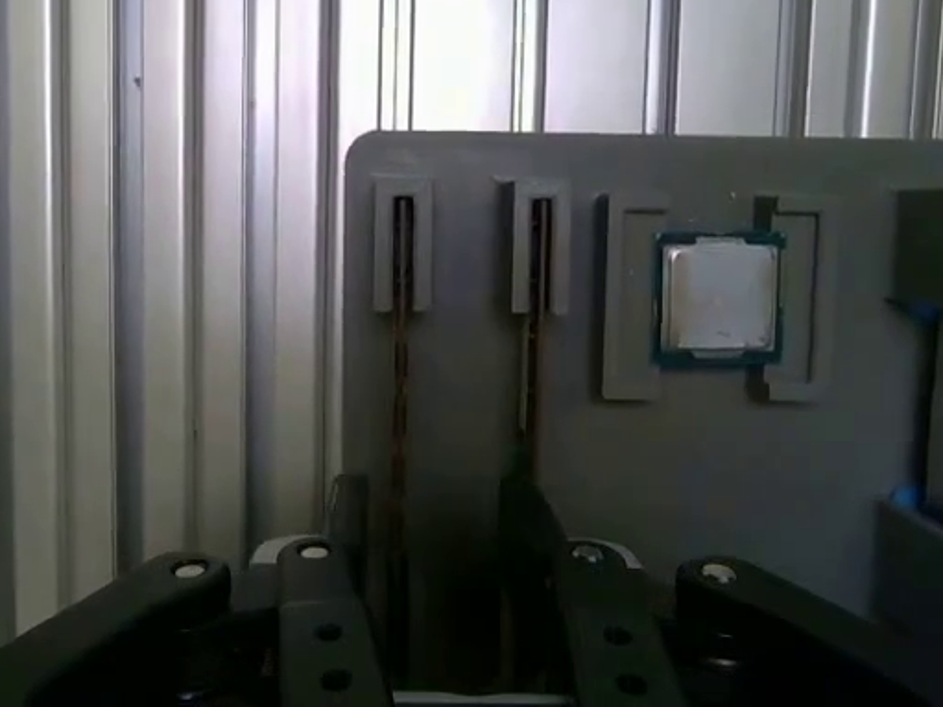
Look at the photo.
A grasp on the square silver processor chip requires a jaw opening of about 0.032 metres.
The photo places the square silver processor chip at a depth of 0.199 metres.
